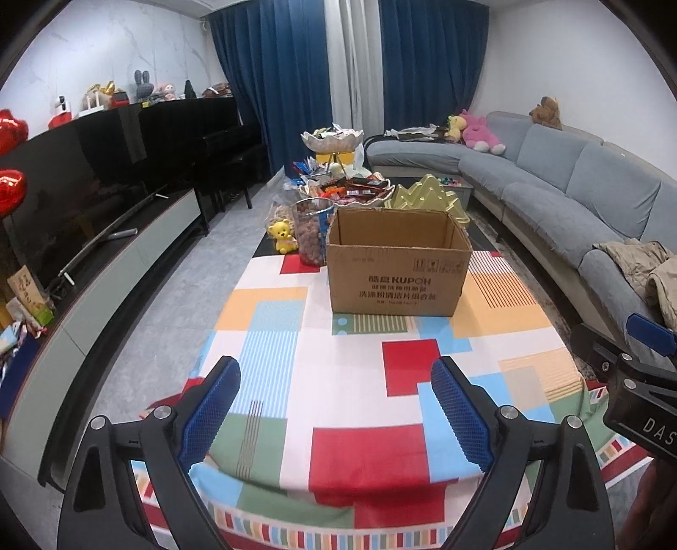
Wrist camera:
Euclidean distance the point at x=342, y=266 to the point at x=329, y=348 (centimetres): 14
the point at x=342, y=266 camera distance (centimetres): 41
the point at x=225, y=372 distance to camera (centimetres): 10
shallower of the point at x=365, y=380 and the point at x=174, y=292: point at x=365, y=380
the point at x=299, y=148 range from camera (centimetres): 247
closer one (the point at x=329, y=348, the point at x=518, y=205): point at x=329, y=348
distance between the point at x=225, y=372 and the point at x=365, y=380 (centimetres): 31
